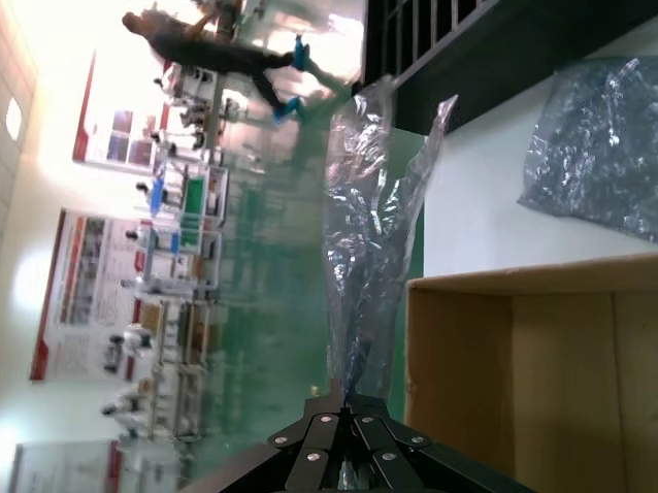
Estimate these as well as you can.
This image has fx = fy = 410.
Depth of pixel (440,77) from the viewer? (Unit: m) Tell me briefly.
It's 0.50 m away.
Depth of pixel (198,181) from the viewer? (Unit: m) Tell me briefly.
It's about 6.07 m away.
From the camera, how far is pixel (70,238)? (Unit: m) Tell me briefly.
The camera is 6.27 m from pixel (70,238).
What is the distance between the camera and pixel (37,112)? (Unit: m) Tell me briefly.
Somewhere near 6.16 m.
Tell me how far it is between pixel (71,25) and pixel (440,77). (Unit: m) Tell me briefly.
Straight line: 7.96 m.
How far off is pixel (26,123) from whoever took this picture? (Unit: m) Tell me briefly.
Somewhere near 6.09 m.
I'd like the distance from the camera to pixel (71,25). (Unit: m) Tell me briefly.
It's 6.35 m away.
